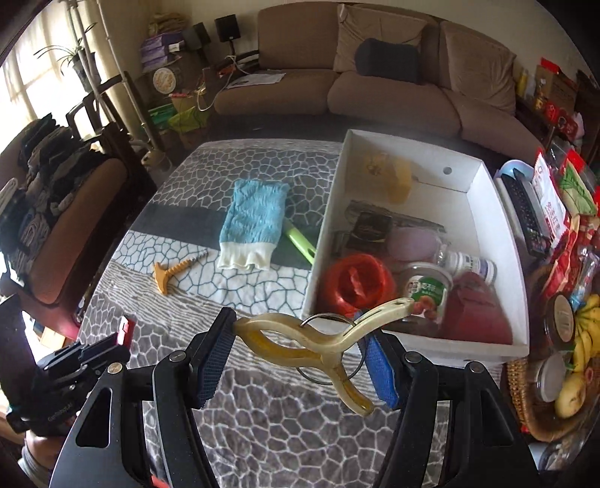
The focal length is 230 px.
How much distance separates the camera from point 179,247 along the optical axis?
43.0cm

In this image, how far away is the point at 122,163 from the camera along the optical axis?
76.4 cm

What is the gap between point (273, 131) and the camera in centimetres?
107.4

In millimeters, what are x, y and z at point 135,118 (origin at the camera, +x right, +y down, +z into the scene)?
(-1178, -969, 1198)

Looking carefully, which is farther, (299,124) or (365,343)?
(299,124)

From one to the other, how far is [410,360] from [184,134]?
5.465ft

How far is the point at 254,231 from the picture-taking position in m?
0.412

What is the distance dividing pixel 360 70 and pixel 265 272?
1.215 meters

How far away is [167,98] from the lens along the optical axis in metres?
1.273

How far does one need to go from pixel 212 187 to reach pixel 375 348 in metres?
0.527

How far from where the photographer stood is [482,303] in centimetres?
24.3

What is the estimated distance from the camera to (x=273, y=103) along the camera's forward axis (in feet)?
3.041

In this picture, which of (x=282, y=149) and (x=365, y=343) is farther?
(x=282, y=149)

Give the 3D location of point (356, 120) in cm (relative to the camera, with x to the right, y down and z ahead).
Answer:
(27.6, -57.7, 89.4)

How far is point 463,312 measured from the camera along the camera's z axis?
232 millimetres

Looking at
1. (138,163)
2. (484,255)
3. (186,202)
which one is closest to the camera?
(484,255)

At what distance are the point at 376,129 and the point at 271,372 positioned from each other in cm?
102.1
